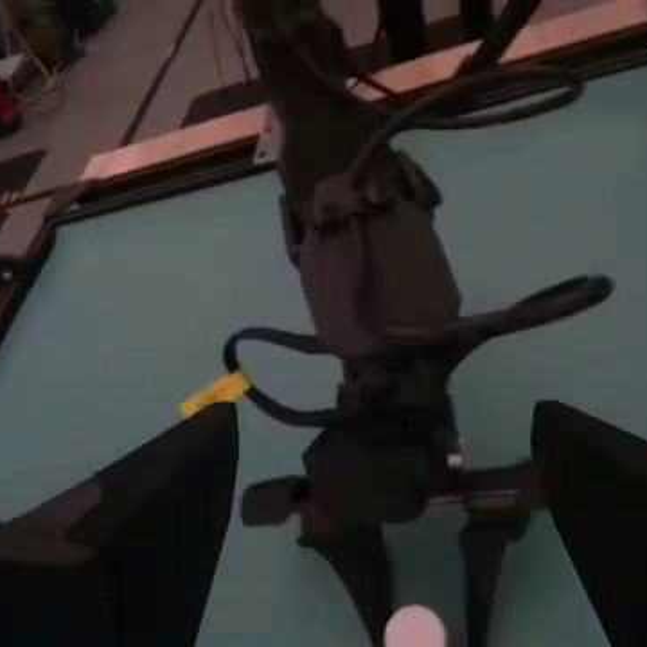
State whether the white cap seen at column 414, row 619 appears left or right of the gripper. right
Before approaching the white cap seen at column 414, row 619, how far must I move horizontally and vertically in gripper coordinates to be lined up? right by 25 mm, down by 154 mm
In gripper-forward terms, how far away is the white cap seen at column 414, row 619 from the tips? roughly 102 mm
